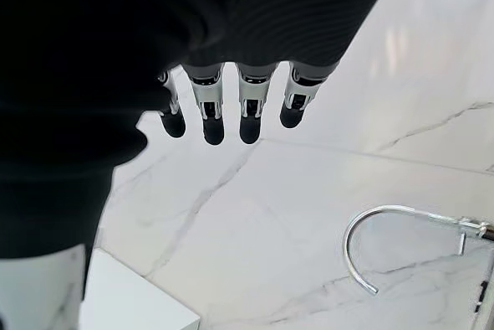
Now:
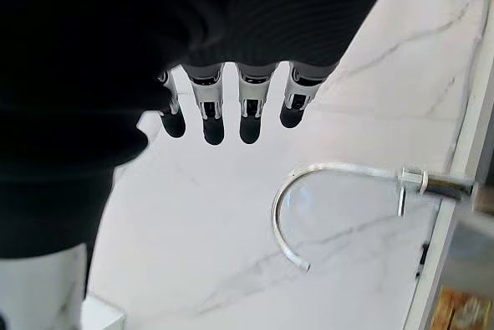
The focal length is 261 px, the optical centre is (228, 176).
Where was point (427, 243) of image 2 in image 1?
[486, 280]
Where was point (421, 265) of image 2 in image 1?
[481, 299]
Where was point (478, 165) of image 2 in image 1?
out of view
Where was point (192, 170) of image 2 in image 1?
[269, 199]
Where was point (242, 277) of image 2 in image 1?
[310, 296]
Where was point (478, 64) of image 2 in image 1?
out of view
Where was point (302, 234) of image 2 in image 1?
[368, 264]
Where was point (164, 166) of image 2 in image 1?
[245, 194]
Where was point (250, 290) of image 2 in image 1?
[317, 308]
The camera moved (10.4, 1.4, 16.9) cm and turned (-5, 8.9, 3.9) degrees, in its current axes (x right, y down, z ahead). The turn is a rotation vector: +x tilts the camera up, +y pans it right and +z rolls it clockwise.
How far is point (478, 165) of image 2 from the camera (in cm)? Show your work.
Match in image 1: out of view, so can't triangulate
Depth by eye ≈ 40.9 cm
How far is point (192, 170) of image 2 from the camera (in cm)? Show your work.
Match in image 1: (269, 199)
Lens distortion: small
With the camera's turn undone = (269, 199) rotated by (5, -8.9, -3.9) degrees = (229, 175)
Parallax in x = 229 - 192 = 37 px
Pixels from centre = 229 - 228 = 1 px
Depth = (focal length · move right - pixels from centre · move ahead) / parallax = (261 · 10.4 - 1 · 16.9) / 37 = (2714.4 - 16.9) / 37 = 2697.5 / 37 = 72.9 cm
